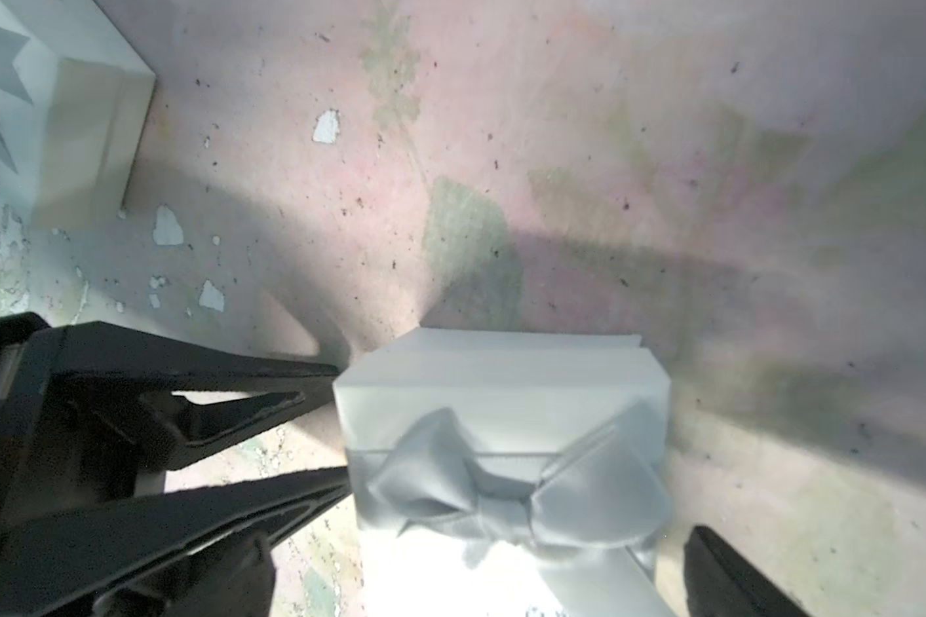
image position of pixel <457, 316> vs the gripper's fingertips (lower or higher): higher
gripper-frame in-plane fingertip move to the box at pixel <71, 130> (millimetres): left by 148, up by 66
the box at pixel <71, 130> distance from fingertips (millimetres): 195
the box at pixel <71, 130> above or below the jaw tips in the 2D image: above
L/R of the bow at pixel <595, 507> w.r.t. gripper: right
